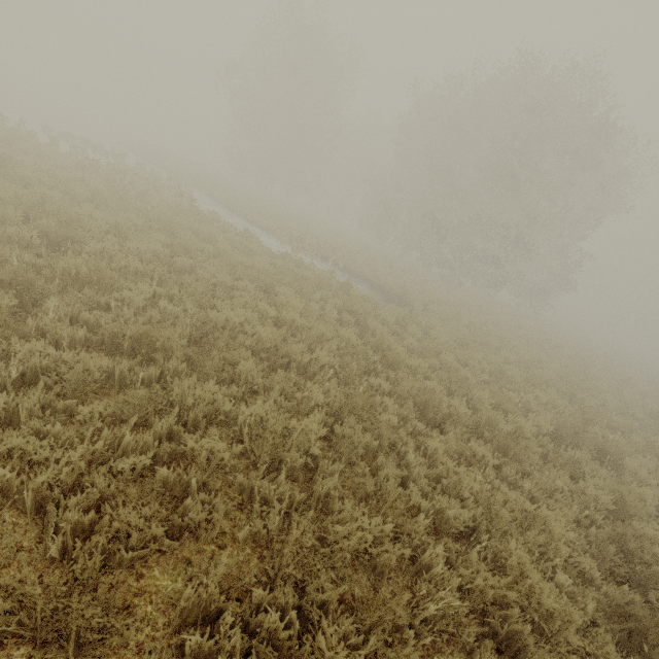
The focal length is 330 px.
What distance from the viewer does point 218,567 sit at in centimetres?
250

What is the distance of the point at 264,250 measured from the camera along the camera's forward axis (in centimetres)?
1389

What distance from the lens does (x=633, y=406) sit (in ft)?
46.0

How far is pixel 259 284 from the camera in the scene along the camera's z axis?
9.63 metres

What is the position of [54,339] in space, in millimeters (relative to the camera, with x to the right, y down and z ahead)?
(-3670, 130, 4391)

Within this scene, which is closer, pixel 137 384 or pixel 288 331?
pixel 137 384

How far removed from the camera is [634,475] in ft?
24.3

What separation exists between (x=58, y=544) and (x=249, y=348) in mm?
3886

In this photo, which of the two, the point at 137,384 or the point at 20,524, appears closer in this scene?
the point at 20,524

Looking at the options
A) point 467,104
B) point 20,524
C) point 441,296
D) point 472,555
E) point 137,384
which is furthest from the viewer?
point 467,104

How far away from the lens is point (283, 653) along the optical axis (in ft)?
8.20

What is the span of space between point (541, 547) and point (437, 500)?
1.40 m

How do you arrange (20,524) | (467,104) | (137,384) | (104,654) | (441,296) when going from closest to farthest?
1. (104,654)
2. (20,524)
3. (137,384)
4. (441,296)
5. (467,104)

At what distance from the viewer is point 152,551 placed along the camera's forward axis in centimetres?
270

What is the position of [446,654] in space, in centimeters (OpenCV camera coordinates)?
(108, 302, 306)

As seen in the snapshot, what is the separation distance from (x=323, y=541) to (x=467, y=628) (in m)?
1.46

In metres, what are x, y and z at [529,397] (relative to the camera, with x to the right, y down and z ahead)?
(5.49, 1.88, 9.04)

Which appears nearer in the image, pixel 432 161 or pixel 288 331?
pixel 288 331

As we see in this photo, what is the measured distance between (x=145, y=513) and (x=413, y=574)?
113 inches

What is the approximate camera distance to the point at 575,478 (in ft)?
23.5

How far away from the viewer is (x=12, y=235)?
19.7 feet

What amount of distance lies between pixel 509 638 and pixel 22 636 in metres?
4.12

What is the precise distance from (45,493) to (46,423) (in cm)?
93
